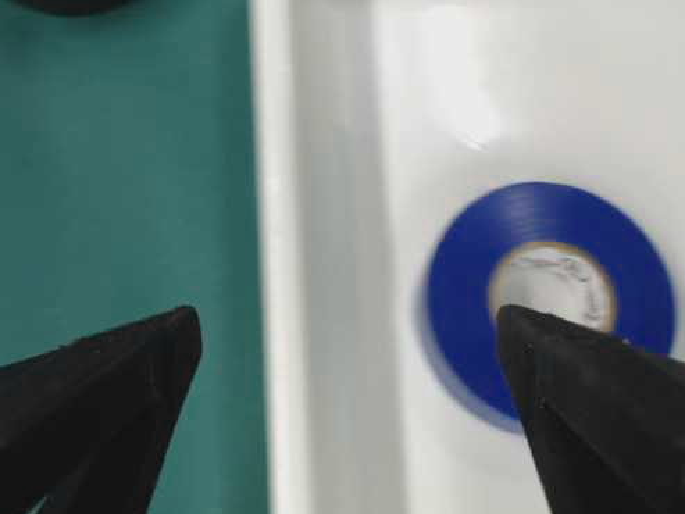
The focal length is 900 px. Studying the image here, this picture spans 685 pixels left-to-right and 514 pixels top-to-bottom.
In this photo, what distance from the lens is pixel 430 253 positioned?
28.4 cm

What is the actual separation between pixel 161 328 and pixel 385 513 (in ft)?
0.47

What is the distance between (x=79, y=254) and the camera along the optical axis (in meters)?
0.27

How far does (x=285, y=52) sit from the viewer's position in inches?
10.04

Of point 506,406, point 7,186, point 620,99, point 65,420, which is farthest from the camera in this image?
point 620,99

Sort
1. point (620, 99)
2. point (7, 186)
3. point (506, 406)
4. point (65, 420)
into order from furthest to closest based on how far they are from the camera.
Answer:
point (620, 99)
point (7, 186)
point (506, 406)
point (65, 420)

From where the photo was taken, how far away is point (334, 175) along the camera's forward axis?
0.29 meters

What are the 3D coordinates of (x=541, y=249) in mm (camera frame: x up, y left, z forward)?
(2, -59, 268)

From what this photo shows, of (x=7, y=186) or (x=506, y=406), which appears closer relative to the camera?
(x=506, y=406)

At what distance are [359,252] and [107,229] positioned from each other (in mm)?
77

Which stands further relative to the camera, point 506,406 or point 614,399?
point 506,406

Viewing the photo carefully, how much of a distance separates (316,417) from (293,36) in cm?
11.9

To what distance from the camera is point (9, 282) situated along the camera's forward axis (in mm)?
267

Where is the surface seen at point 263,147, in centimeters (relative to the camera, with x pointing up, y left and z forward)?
(2.9, 2.1, 24.5)

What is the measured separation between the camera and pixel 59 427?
3.92 inches

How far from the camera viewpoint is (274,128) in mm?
246

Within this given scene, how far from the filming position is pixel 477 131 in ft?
0.98

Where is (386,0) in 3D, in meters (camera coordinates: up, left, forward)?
(0.087, -0.015, 0.311)

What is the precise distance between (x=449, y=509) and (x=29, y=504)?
0.18 m

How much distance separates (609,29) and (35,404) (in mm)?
270

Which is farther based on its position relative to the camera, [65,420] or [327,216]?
[327,216]

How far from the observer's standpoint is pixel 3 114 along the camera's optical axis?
0.930 feet

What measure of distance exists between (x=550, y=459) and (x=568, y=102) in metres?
0.20
